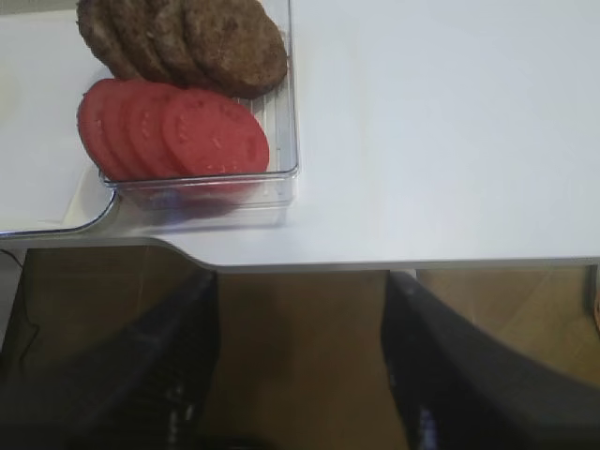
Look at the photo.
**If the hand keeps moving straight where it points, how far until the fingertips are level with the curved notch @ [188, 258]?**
About 203 millimeters.

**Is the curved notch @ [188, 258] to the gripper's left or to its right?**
Left.

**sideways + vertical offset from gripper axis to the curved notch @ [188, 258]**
84 millimeters to the left; 92 millimeters down.

